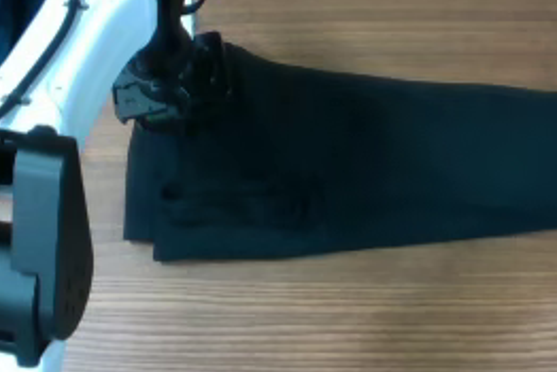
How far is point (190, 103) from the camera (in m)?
0.82
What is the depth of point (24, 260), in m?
0.52
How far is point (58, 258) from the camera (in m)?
0.52
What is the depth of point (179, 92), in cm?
81.3
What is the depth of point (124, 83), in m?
0.84
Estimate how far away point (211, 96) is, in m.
0.82
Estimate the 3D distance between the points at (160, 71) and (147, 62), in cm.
2.5
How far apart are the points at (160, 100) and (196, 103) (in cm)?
3.0
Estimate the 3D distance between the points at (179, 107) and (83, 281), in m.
0.28
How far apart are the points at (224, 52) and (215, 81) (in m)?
0.03
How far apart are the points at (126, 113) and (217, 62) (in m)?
0.09
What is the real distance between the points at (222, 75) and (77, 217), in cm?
31.6
